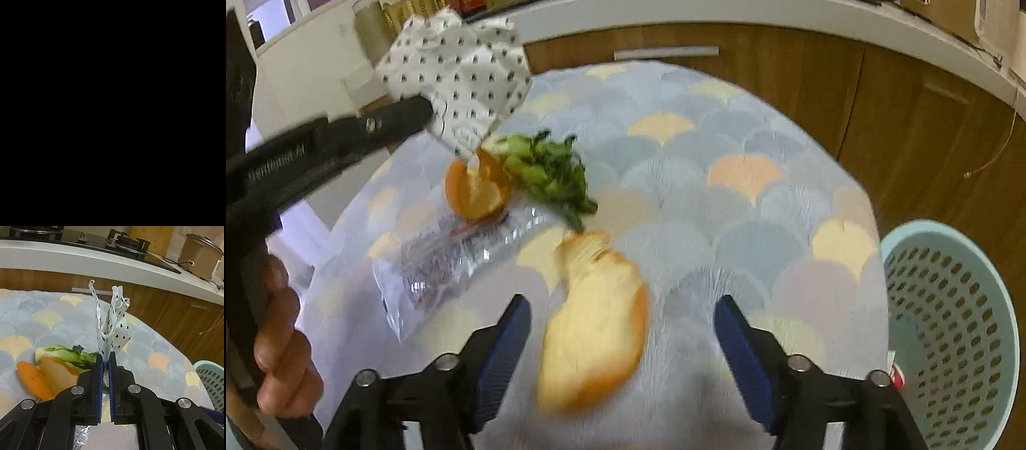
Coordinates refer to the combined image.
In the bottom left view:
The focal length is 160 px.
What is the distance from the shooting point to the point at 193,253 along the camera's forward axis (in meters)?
0.754

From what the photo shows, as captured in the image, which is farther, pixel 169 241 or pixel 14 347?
pixel 169 241

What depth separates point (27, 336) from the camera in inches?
9.80

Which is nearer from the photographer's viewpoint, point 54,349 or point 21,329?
point 54,349

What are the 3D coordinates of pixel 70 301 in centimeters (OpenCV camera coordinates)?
(-9.8, -8.3, 35.8)

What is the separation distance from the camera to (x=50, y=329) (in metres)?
0.281

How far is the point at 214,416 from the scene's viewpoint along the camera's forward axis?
0.177m

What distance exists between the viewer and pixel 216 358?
811 millimetres

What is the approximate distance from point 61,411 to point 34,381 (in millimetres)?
132

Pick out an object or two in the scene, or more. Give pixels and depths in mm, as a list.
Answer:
- peel (34, 379): 175 mm
- white counter (55, 253): 307 mm

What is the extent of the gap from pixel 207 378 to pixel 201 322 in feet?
1.263

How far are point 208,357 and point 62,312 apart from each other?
902 millimetres

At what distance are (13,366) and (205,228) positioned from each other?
5.103 feet

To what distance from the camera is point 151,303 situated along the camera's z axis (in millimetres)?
546

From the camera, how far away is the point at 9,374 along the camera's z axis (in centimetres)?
18.9

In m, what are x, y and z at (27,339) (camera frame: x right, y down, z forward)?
(-0.142, 0.005, 0.245)

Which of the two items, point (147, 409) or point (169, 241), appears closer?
point (147, 409)

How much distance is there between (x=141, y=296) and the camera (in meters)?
0.506
